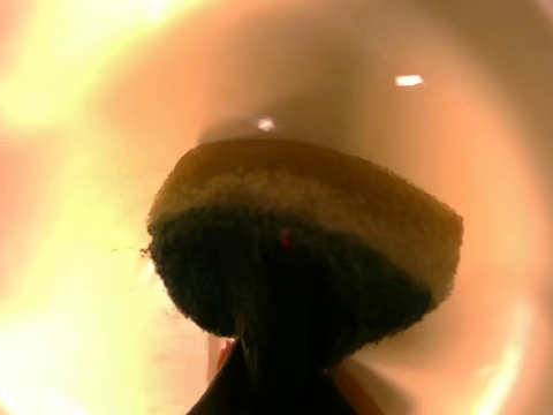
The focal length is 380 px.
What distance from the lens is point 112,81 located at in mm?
86

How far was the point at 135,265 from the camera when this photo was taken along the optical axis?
0.325 ft

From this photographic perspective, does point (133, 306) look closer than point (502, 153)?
No

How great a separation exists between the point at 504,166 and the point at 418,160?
18 millimetres

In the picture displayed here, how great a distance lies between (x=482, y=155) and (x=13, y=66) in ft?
0.360

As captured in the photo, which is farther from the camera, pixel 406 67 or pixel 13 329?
pixel 13 329

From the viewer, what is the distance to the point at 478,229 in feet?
0.286

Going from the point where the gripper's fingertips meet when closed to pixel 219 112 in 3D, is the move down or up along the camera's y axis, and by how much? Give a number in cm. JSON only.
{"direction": "up", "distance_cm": 5.6}

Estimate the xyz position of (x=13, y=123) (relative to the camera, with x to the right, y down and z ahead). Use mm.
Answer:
(-65, -21, 91)

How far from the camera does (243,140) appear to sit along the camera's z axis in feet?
0.286

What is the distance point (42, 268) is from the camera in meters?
0.100

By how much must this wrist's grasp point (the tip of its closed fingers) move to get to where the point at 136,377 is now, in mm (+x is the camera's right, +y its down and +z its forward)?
(-39, 14, 10)

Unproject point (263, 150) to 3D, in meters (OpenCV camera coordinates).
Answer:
(-0.003, -0.013, 0.086)

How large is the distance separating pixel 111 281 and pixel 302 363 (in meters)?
0.059

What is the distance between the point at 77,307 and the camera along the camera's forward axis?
102mm

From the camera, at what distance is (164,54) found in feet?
0.273

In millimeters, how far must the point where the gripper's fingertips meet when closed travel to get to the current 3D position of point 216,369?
20

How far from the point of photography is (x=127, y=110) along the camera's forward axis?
88 millimetres

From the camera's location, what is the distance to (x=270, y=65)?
3.17 inches

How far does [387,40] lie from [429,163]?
0.028 metres

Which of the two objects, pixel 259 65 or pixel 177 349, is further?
pixel 177 349

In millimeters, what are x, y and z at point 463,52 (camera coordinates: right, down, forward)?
(37, -31, 74)

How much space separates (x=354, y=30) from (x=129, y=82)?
51mm

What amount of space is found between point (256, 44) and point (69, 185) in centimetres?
5.8

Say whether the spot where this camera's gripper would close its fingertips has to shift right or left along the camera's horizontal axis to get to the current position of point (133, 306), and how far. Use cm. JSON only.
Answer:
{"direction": "left", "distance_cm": 3.8}
